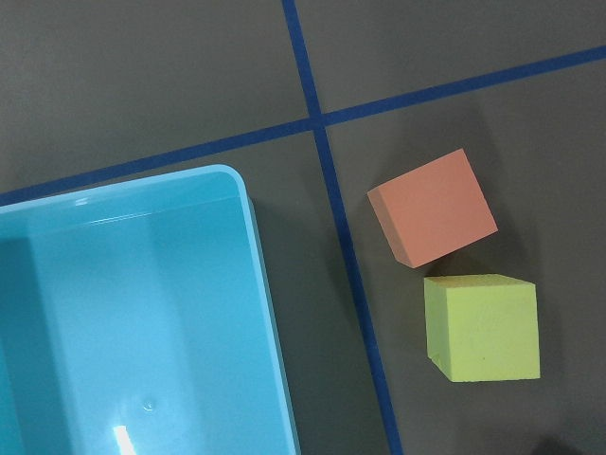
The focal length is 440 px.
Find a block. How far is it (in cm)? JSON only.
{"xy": [432, 210], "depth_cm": 29.9}
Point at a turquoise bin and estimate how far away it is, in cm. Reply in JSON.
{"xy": [139, 346], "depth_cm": 36.1}
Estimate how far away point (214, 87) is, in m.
0.357
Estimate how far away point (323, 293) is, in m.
0.360
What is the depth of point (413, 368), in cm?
36.1
